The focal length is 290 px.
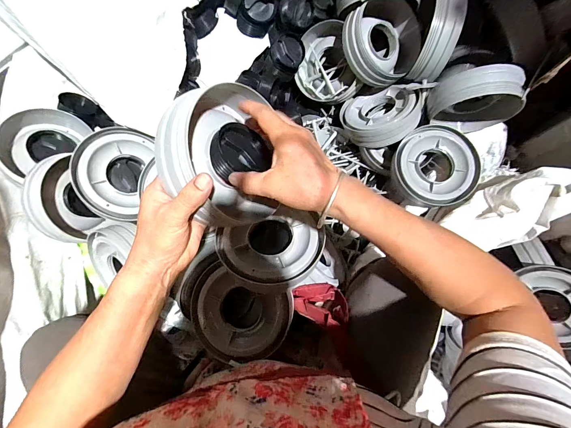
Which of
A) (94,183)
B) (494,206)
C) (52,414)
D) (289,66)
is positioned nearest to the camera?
(52,414)

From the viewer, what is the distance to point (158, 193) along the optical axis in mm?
295

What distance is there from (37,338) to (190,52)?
53.3 cm

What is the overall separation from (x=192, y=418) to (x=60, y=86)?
725 millimetres

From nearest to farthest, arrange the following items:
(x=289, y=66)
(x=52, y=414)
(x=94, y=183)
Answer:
1. (x=52, y=414)
2. (x=94, y=183)
3. (x=289, y=66)

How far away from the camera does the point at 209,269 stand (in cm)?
47.4

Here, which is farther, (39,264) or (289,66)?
(289,66)

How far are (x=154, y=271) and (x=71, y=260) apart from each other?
1.302ft

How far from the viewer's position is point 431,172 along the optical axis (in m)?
0.649

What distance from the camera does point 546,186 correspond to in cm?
51.7

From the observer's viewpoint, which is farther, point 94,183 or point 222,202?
point 94,183

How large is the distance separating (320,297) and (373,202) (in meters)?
0.261

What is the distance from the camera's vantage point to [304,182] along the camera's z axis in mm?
275

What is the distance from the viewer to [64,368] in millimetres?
273

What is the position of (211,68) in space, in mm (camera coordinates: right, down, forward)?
(-155, -306, 617)

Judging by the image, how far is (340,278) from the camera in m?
0.542

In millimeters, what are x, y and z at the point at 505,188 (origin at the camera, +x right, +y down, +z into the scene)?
(403, -46, 538)

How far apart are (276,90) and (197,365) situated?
562 millimetres

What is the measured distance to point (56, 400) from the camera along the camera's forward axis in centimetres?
26.3

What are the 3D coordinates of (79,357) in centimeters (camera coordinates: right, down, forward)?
(-19.1, 13.4, 27.2)

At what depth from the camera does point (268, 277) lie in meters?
0.399

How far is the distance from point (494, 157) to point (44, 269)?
1.003m

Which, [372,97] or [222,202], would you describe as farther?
[372,97]
